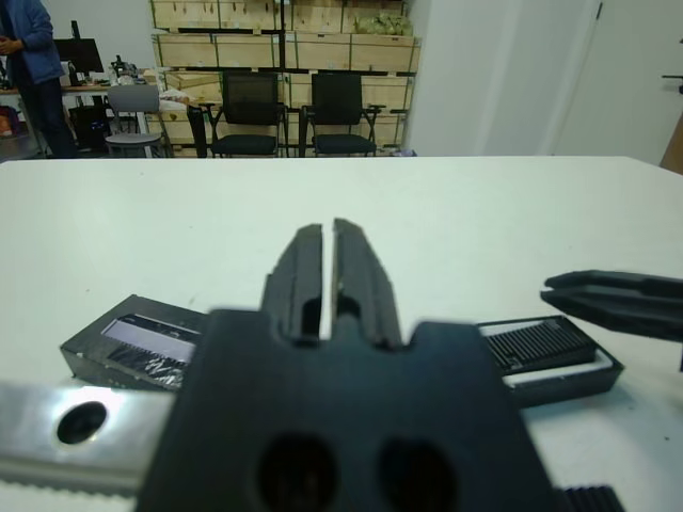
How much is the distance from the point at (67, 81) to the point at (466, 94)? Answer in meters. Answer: about 3.55 m
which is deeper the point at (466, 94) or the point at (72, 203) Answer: the point at (466, 94)
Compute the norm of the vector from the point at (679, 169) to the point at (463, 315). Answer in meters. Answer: about 2.34 m
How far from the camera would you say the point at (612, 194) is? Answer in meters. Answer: about 0.50 m
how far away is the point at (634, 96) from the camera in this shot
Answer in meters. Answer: about 1.89 m
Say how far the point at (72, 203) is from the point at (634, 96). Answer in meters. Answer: about 2.86 m
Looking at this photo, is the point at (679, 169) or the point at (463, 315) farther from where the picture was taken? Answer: the point at (679, 169)
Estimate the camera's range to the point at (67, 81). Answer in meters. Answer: about 2.88 m
